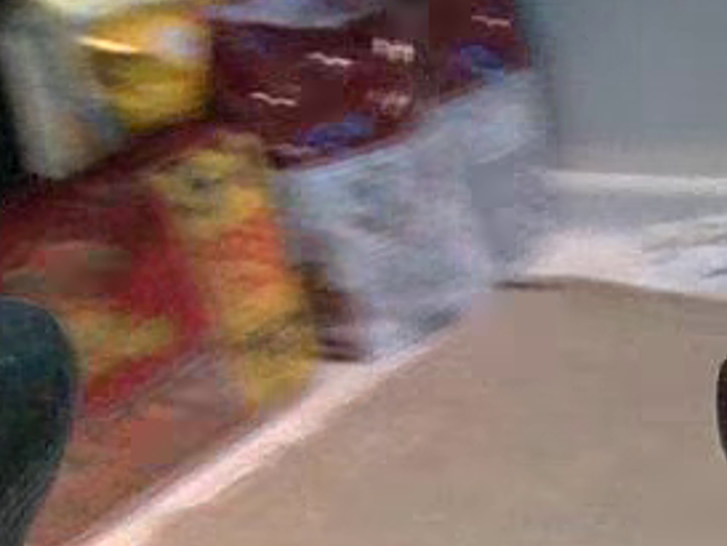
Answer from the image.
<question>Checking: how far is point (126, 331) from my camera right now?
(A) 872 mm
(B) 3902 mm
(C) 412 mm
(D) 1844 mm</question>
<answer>(C) 412 mm</answer>
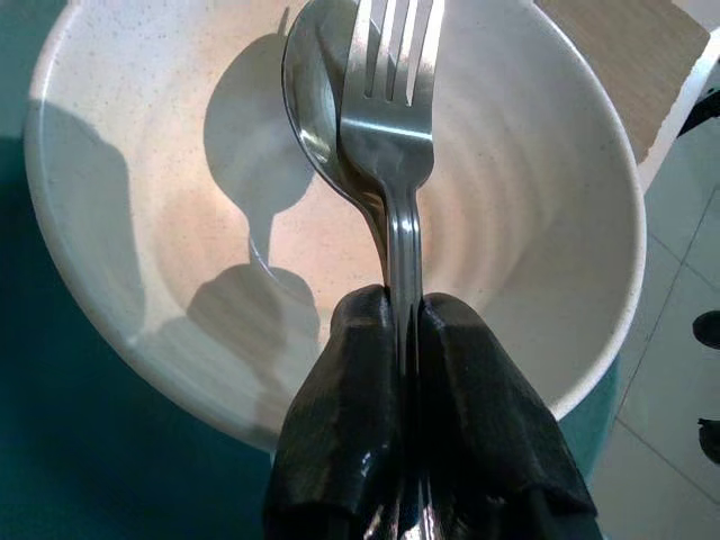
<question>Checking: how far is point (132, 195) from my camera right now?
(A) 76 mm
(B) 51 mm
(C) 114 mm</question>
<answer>(C) 114 mm</answer>
